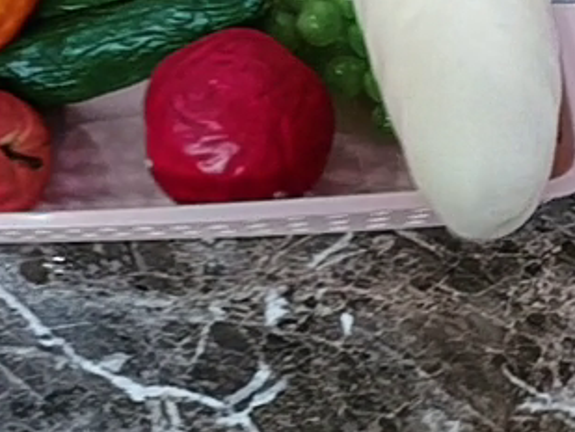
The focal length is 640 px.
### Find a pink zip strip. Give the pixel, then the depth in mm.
Not in view

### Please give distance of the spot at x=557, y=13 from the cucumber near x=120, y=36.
169 mm

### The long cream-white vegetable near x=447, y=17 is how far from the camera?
161 mm

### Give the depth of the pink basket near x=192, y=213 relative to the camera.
193 mm

